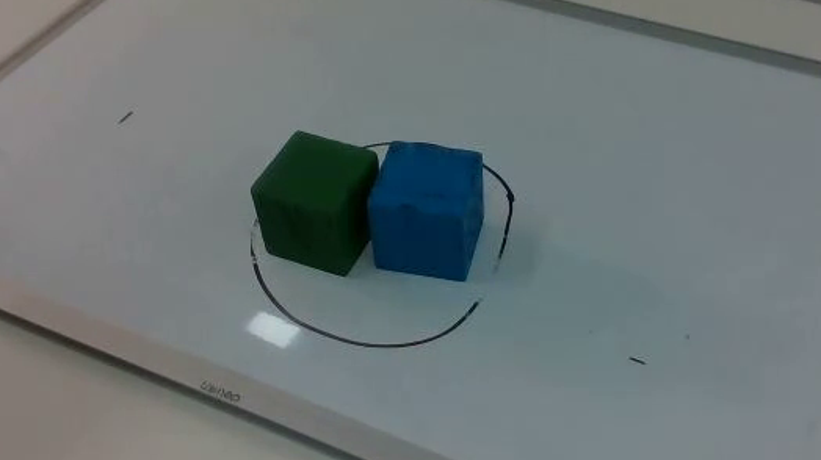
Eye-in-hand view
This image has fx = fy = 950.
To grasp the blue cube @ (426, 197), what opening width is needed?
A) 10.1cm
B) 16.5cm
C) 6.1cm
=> C
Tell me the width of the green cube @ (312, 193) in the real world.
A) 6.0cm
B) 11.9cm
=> A
